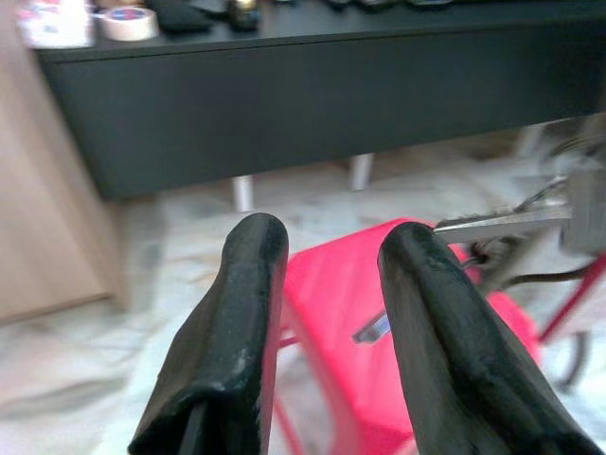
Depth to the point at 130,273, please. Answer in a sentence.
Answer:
The range from the camera to the point at 130,273 is 1.065 m.
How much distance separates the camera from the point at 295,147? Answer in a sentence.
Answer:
From where the picture was taken, the point at 295,147 is about 1.033 m away.
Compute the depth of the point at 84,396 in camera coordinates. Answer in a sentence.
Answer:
The point at 84,396 appears at a camera distance of 0.830 m.
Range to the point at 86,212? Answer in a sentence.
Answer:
The distance between the camera and the point at 86,212 comes out to 0.816 m.
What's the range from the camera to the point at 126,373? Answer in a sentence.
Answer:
The point at 126,373 appears at a camera distance of 0.869 m.
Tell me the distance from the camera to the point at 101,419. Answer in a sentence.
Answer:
The point at 101,419 appears at a camera distance of 0.803 m.
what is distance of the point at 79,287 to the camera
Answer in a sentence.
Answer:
In this image, the depth of the point at 79,287 is roughly 0.863 m.
